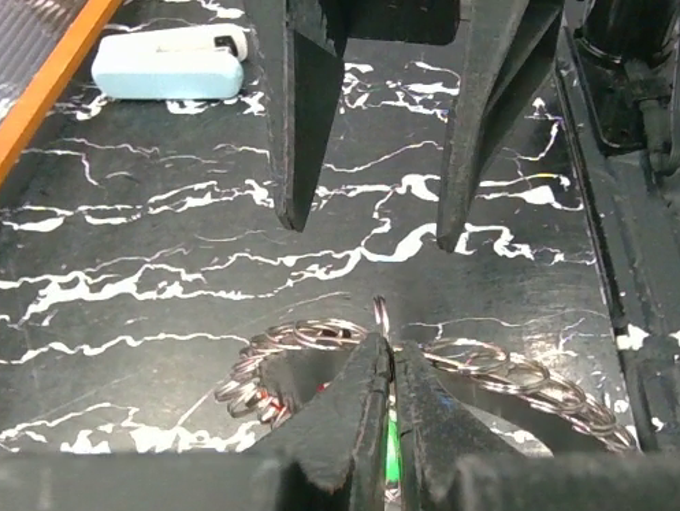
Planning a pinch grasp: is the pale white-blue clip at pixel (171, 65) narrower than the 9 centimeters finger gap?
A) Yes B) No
A) Yes
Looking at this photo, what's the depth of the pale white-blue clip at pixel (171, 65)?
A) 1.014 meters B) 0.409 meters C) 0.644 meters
B) 0.409 meters
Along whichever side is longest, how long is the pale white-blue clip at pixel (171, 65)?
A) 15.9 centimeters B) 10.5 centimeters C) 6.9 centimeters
B) 10.5 centimeters
